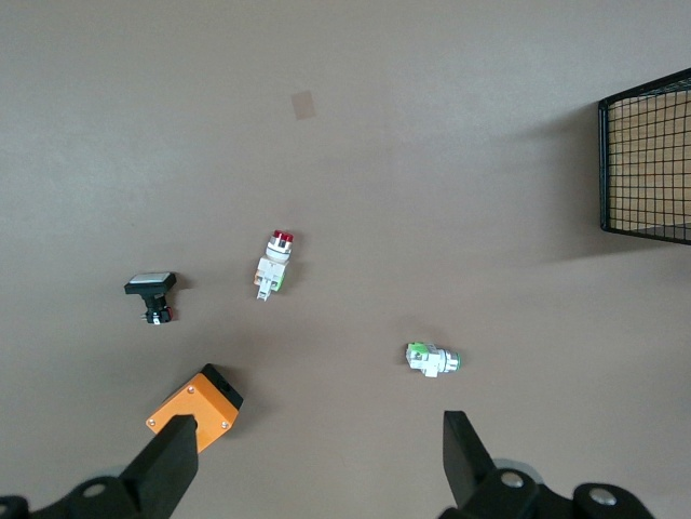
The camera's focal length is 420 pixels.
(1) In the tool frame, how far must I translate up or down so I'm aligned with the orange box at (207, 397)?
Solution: 0.12 m down
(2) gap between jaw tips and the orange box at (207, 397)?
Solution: 0.37 m
